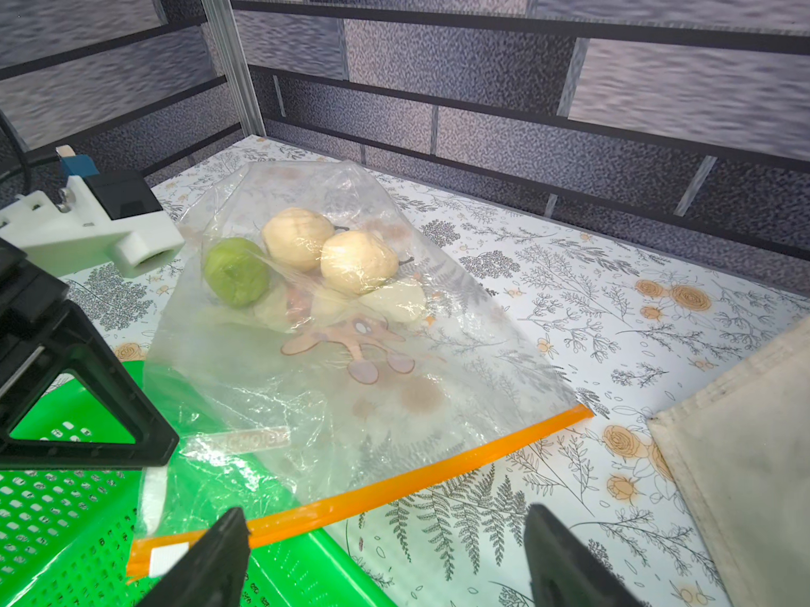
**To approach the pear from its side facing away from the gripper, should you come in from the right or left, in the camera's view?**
Left

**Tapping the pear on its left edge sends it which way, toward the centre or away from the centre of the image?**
Toward the centre

